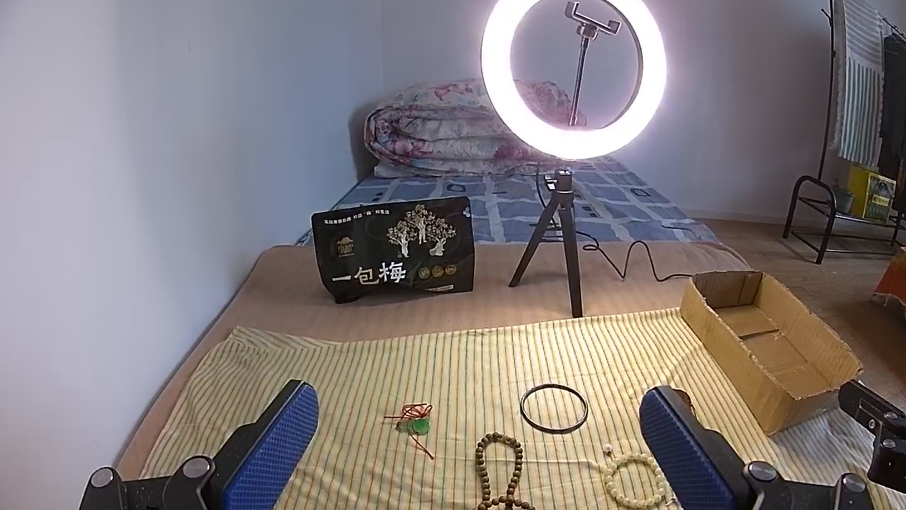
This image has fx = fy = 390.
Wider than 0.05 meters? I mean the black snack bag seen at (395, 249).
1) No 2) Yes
2) Yes
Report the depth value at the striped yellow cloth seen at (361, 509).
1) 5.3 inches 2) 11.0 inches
2) 11.0 inches
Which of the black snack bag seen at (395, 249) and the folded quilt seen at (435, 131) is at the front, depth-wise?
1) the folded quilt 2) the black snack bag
2) the black snack bag
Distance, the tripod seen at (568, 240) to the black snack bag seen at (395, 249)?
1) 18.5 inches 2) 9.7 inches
2) 9.7 inches
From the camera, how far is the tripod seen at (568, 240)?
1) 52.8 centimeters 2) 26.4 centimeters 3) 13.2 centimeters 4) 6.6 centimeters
1) 52.8 centimeters
